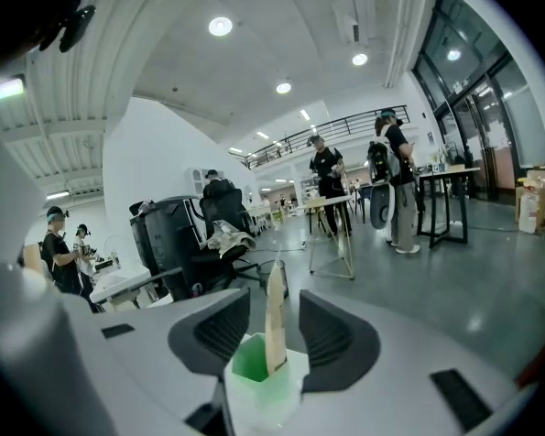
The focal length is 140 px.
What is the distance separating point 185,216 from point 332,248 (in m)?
1.81

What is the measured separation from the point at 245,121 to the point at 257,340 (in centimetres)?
803.3

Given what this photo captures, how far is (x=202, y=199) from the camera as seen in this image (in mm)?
1535

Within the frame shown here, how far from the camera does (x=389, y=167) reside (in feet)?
3.05

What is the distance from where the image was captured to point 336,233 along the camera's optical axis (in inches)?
89.95

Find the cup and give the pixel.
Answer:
(254, 376)

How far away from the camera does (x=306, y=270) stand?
1373 mm

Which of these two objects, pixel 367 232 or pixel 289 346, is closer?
pixel 289 346

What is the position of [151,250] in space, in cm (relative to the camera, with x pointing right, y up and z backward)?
(-147.6, -38.6, -135.0)

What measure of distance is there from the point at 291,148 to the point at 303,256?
5568 mm

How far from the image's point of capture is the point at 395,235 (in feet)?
3.88

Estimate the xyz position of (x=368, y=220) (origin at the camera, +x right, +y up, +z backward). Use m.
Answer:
(1.969, -0.038, -2.485)

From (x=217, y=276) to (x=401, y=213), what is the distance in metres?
2.03

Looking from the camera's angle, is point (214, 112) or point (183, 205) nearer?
point (183, 205)

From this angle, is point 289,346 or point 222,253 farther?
point 222,253

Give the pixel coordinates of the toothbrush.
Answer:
(276, 315)

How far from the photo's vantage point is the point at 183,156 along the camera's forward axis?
256.7 cm

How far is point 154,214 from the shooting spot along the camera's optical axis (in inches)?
45.50

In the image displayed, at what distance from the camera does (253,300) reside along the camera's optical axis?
1068 millimetres
